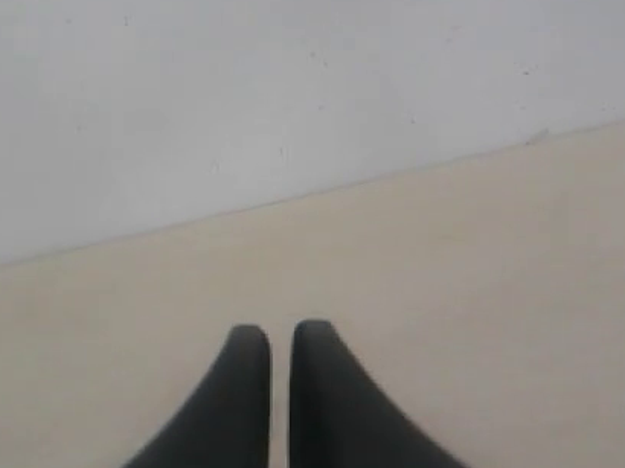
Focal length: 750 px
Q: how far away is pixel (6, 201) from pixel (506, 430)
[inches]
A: Best guess: 16.0 in.
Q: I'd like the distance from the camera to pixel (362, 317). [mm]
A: Close to 499 mm.
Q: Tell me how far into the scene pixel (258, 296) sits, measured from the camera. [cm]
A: It's 53.2 cm away.
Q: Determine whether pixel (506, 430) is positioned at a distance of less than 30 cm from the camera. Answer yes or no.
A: no
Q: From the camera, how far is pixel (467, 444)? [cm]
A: 40.6 cm or so.
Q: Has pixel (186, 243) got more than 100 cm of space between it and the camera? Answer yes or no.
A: no
